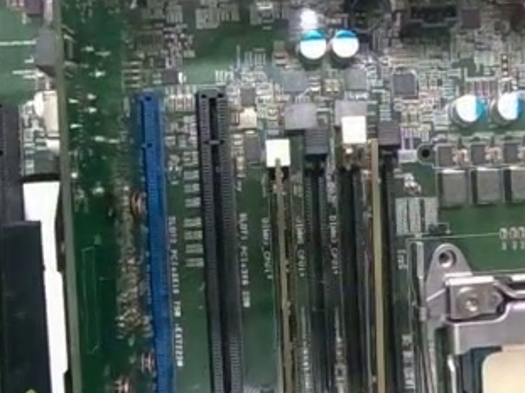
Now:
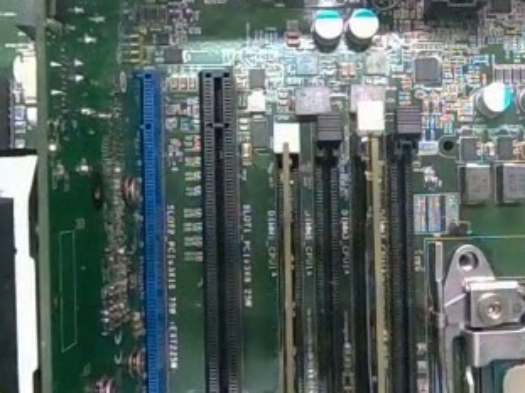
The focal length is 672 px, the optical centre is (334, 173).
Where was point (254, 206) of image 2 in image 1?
[249, 215]
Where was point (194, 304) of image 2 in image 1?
[197, 306]
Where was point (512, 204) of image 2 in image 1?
[486, 205]
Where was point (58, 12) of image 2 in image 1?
[74, 55]
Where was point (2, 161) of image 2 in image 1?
[26, 186]
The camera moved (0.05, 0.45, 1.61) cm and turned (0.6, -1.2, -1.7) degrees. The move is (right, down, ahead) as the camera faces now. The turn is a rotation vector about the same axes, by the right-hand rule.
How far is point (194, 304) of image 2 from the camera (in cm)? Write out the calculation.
Same point in image 1: (197, 306)
Lens distortion: small
Without the rotation = (197, 306) rotated by (-0.6, 1.2, 1.7) degrees = (207, 309)
Parallax in x = 207 - 194 = 13 px
Pixels from centre = 207 - 334 = -127 px
Depth = (focal length * move right - pixels from centre * move ahead) / parallax = (672 * 0.05 - (-127) * 1.61) / 13 = (33.6 - (-204.47)) / 13 = 238.07 / 13 = 18.3 cm
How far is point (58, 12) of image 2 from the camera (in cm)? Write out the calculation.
Same point in image 1: (74, 55)
Lens distortion: small
Without the rotation = (74, 55) rotated by (-0.6, 1.2, 1.7) degrees = (94, 56)
Parallax in y = 56 - 12 = 44 px
Pixels from centre = 56 - 173 = -117 px
Depth = (focal length * move down - pixels from centre * move ahead) / parallax = (672 * 0.45 - (-117) * 1.61) / 44 = (302.4 - (-188.37)) / 44 = 490.77 / 44 = 11.2 cm
